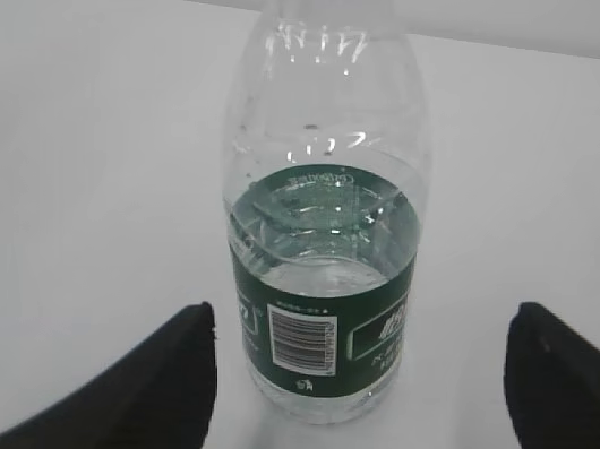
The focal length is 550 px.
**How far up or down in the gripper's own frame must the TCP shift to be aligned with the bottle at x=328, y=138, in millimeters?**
29 mm down

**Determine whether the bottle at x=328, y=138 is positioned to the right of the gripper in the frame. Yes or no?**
No

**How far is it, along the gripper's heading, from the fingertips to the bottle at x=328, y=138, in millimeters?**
About 225 mm

